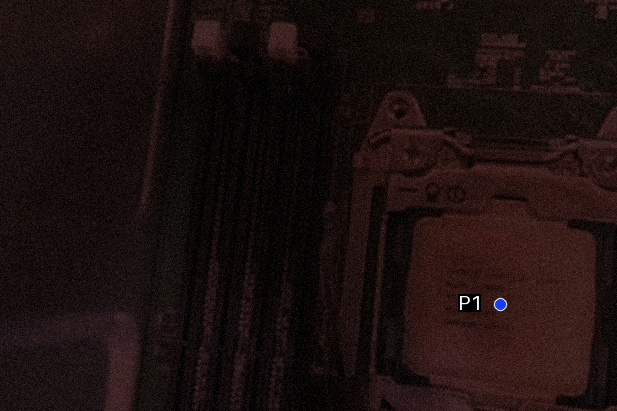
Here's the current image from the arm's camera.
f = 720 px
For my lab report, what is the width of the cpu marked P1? About 4.4 cm
